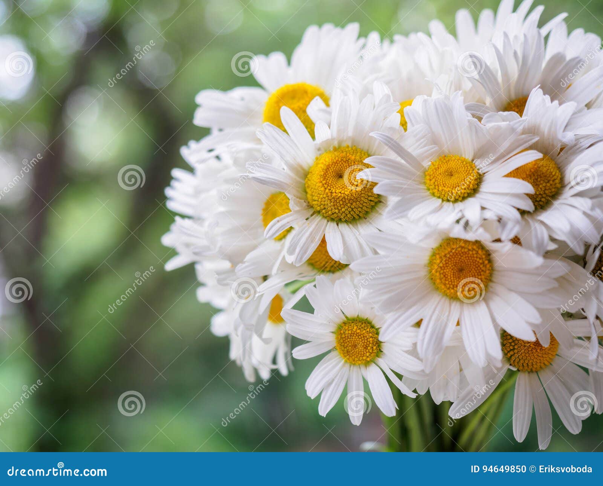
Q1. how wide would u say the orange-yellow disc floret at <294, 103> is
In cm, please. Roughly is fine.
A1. around 2 cm

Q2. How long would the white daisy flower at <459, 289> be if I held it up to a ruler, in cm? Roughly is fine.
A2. around 5 cm

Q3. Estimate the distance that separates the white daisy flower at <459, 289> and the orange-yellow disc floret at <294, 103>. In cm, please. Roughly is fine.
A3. around 8 cm

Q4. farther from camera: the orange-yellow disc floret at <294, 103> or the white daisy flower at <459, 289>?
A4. the orange-yellow disc floret

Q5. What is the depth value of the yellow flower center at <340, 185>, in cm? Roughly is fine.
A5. around 16 cm

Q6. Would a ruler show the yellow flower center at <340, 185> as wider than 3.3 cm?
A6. nope

